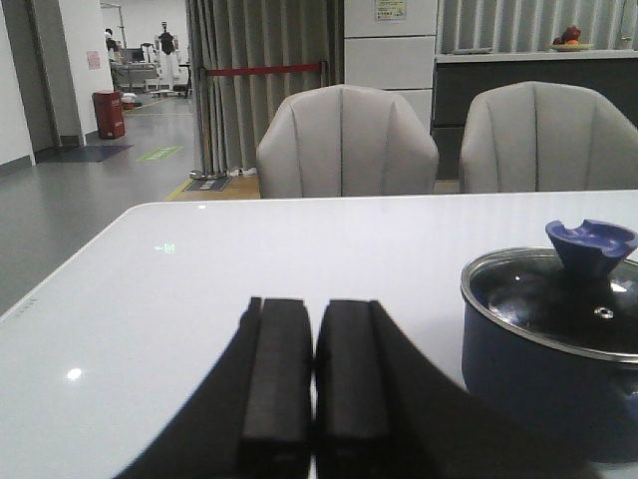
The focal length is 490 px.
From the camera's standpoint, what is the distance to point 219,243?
2.348ft

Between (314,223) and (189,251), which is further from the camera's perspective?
(314,223)

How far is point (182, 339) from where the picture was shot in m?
0.483

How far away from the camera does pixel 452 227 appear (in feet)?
2.496

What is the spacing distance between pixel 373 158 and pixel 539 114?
467 millimetres

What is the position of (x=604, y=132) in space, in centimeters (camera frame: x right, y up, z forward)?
(73.6, 22.0, 127.6)

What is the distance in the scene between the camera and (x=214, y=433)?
0.066 metres

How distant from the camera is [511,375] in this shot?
1.091ft

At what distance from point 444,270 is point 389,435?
1.831ft

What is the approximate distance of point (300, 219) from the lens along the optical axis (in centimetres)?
81.1

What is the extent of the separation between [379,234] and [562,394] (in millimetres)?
445

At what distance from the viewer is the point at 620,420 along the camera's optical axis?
0.987 ft

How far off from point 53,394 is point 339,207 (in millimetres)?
552

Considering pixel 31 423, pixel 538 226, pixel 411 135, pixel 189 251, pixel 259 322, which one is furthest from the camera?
pixel 411 135

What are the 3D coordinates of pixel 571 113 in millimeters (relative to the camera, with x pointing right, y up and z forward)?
(672, 278, 1316)

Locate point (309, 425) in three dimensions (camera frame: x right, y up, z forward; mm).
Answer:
(-2, -32, 76)

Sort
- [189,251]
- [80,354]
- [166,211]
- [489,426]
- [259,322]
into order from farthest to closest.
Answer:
[166,211]
[189,251]
[80,354]
[259,322]
[489,426]

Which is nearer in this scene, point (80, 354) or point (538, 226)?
point (80, 354)

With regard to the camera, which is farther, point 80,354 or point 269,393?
point 80,354

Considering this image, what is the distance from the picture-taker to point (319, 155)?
135.7cm

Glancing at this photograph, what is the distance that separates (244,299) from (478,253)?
32.0cm

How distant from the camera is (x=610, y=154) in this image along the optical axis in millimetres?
1267

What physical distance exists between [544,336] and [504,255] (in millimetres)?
131
